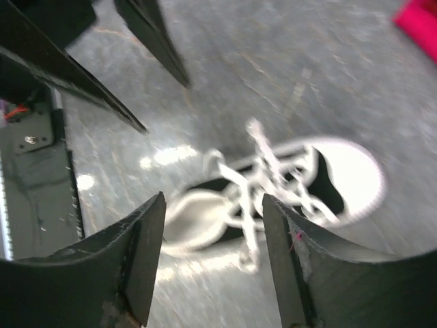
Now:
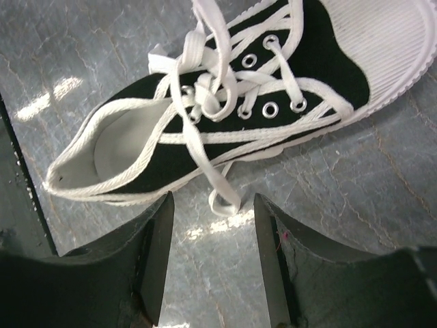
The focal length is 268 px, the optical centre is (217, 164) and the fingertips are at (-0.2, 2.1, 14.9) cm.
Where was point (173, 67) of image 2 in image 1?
[242, 181]
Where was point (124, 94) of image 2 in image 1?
[205, 186]
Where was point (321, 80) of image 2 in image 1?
[323, 202]
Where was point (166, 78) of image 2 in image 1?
[234, 185]
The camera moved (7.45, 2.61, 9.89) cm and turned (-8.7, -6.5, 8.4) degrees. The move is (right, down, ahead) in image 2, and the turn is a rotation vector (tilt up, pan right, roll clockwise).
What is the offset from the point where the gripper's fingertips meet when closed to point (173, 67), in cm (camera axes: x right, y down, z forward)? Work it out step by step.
Match in image 1: (242, 181)
Lens distortion: small
Corrected for the turn = (242, 181) rotated by (8.7, 6.5, -8.4) degrees = (272, 134)
Shift in x = 272 − 173 = 99 px
Pixels from centre = 272 − 217 = 55 px
Depth = (focal length × move right − pixels from centre × move ahead) ÷ shift = (268 × 7.45 − 55 × 9.89) ÷ 99 = (1996.6 − 543.95) ÷ 99 = 1452.65 ÷ 99 = 14.7 cm
Right of the camera = (x − centre x) × depth ÷ focal length = (173 − 217) × 14.7 ÷ 268 = -2.4 cm
Down from the camera = (y − centre y) × depth ÷ focal length = (67 − 164) × 14.7 ÷ 268 = -5.3 cm
Offset = (right, down, depth) − fingertips = (-2.4, -5.3, 14.7) − (-0.2, 2.1, 14.9) = (-2.2, -7.4, -0.2) cm
Between the fingers? no
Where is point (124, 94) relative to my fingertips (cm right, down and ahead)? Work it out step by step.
Match in image 1: (205, 186)
Lens distortion: small
Corrected for the turn = (205, 186) rotated by (8.7, 6.5, -8.4) degrees = (236, 145)
Shift in x = 236 − 124 = 112 px
Pixels from centre = 236 − 217 = 19 px
Depth = (focal length × move right − pixels from centre × move ahead) ÷ shift = (268 × 7.45 − 19 × 9.89) ÷ 112 = (1996.6 − 187.91) ÷ 112 = 1808.69 ÷ 112 = 16.1 cm
Right of the camera = (x − centre x) × depth ÷ focal length = (124 − 217) × 16.1 ÷ 268 = -5.6 cm
Down from the camera = (y − centre y) × depth ÷ focal length = (94 − 164) × 16.1 ÷ 268 = -4.2 cm
Offset = (right, down, depth) − fingertips = (-5.6, -4.2, 16.1) − (-0.2, 2.1, 14.9) = (-5.4, -6.3, 1.2) cm
Between the fingers? no
